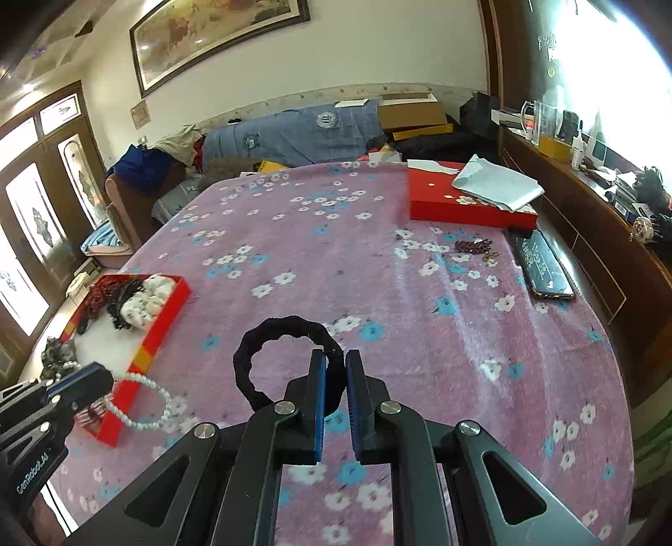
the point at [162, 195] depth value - 155.7 cm.
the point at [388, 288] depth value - 29.8 cm.
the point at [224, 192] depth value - 63.4 cm.
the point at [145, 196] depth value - 142.3 cm.
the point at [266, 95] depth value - 152.2 cm.
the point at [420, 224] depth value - 38.7 cm.
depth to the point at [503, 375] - 19.7 cm.
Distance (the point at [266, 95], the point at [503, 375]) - 215.9 cm.
